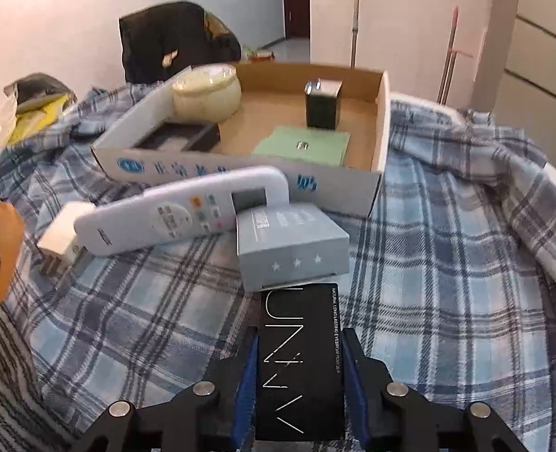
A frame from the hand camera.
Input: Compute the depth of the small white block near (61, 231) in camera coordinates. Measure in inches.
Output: The camera is 6.9 in from the small white block near (61, 231).
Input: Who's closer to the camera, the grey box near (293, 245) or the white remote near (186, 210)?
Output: Pretty sure it's the grey box.
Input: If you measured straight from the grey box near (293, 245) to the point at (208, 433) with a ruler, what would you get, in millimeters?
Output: I get 77 mm.
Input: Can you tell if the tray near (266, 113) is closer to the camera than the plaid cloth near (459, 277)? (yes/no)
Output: No
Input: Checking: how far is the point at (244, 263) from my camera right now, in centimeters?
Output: The depth is 11.6 cm.
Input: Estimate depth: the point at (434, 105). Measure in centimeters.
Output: Depth: 32.1 cm.
